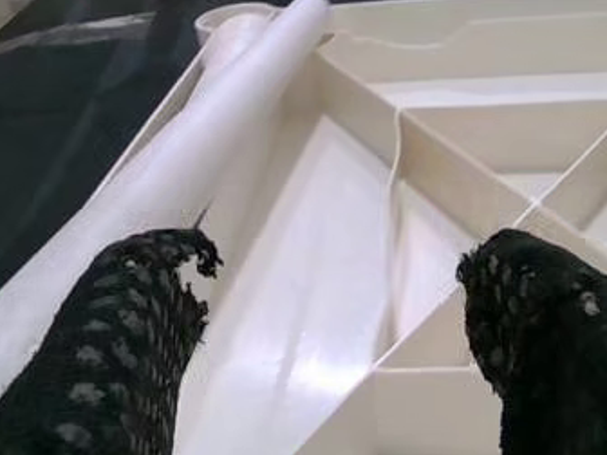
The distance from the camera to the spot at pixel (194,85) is 0.35 m.
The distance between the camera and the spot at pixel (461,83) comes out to 0.37 m.
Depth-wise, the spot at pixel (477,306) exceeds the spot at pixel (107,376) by 0.03 m.
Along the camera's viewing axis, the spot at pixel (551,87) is 0.35 m out.
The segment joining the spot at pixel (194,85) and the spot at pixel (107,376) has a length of 0.30 m.
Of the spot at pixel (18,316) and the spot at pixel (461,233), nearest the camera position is the spot at pixel (18,316).
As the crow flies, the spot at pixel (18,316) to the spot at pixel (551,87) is 0.27 m.
